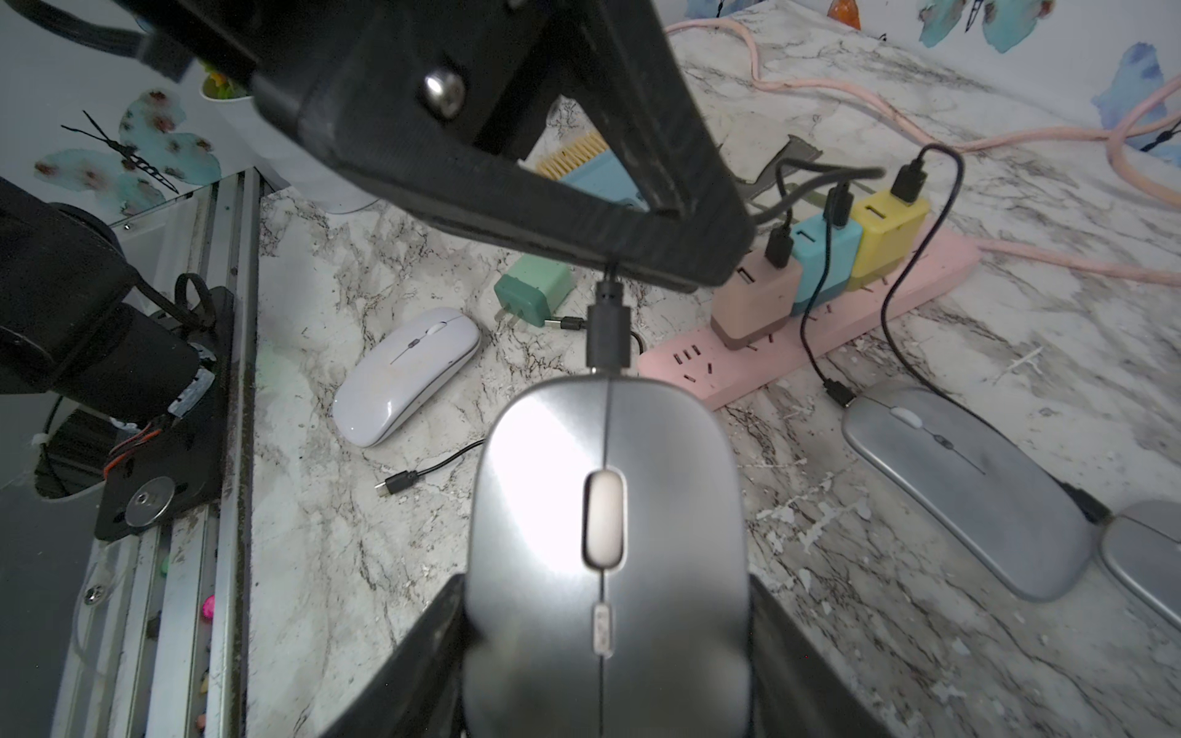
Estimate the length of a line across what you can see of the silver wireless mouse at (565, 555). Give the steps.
Real size ≈ 5.0 cm
Edges: (468, 557), (745, 554)
Size in pixels = √((745 - 468)² + (557 - 554)²) = 277 px
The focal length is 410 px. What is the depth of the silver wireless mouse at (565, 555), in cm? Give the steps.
Distance from the camera = focal length × real size / size in pixels = 410 × 5.0 / 277 = 7.4 cm
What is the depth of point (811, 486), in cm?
23.0
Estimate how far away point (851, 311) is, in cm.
25.2
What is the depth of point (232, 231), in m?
0.431
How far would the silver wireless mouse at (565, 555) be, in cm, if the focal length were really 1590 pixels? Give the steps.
Distance from the camera = focal length × real size / size in pixels = 1590 × 5.0 / 277 = 28.7 cm
